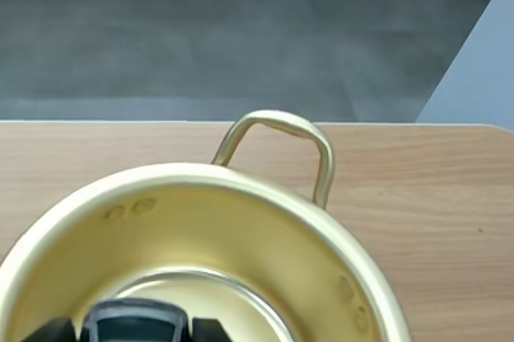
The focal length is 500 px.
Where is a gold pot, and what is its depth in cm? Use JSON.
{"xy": [214, 240], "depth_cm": 24.3}
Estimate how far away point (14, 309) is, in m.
0.186
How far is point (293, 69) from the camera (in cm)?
158.2
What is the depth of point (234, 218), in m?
0.230
